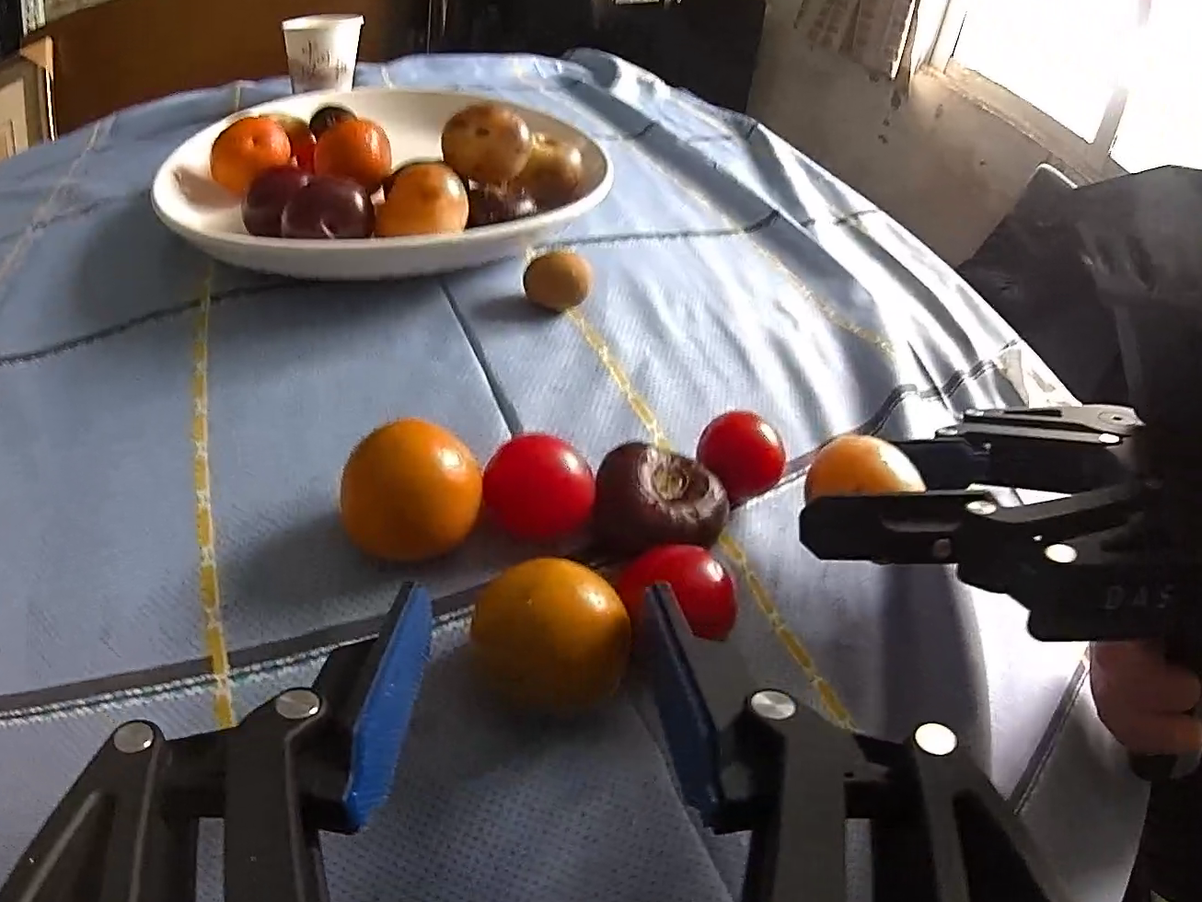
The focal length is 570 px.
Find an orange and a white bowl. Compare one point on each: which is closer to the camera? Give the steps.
Orange: at (410, 480), depth ≈ 13.8 cm
White bowl: at (190, 202), depth ≈ 24.5 cm
Comparison: 13.8 < 24.5
Answer: orange
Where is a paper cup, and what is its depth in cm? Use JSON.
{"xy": [318, 40], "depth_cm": 35.4}
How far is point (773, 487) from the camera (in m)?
0.20
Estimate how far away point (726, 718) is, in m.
0.08
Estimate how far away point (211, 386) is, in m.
0.19
